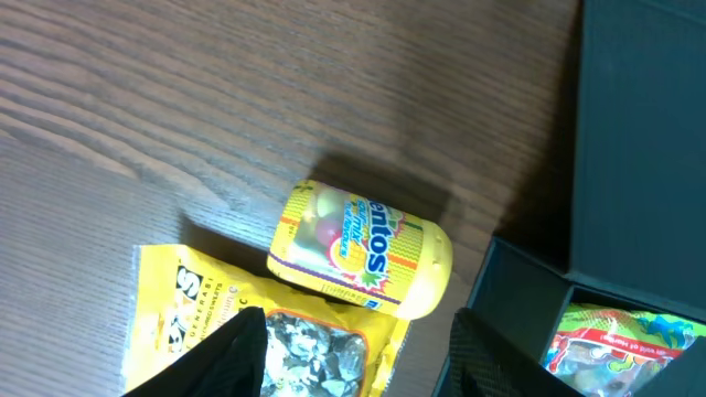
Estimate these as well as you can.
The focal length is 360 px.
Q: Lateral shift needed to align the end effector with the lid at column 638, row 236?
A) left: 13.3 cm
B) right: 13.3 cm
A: B
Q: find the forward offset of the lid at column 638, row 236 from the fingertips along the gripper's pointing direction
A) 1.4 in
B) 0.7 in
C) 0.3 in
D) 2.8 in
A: D
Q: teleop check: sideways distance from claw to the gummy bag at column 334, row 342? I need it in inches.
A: Left: 0.5 in.
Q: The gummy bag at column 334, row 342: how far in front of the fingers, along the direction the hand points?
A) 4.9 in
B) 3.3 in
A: B
